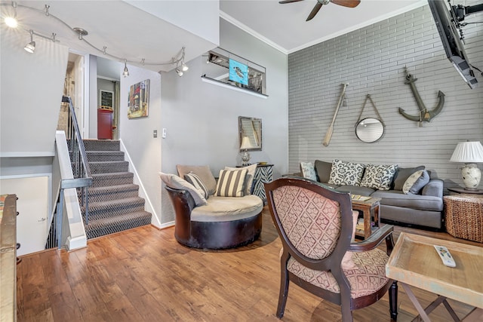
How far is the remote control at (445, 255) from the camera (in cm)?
122.5
